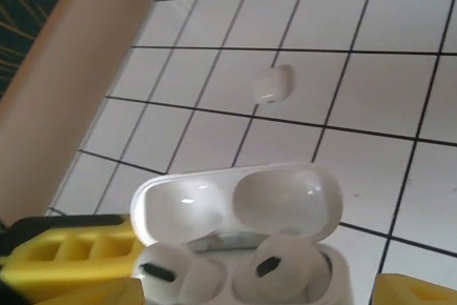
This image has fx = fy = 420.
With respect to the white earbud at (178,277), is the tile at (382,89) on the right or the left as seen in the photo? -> Right.
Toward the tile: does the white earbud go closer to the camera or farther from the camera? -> Farther.
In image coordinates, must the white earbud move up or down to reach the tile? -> Up.
